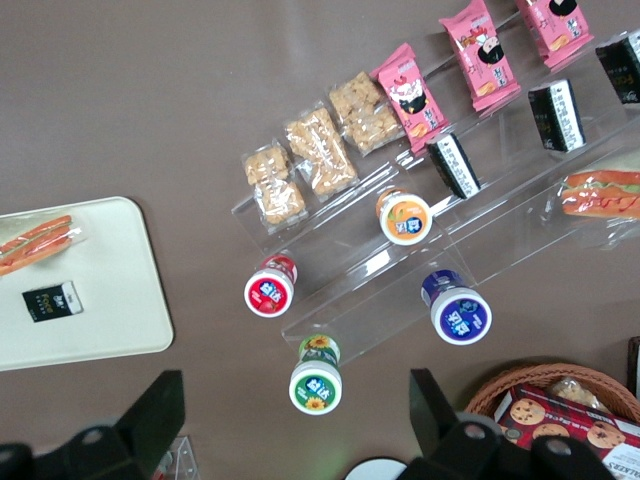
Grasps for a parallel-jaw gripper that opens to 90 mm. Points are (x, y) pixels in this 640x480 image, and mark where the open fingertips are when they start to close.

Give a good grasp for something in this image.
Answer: [[430, 177], [469, 154]]

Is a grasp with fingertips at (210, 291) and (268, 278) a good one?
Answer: No

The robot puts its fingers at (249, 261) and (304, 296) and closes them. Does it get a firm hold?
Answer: Yes

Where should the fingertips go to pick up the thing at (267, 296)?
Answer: [[245, 271], [300, 300]]

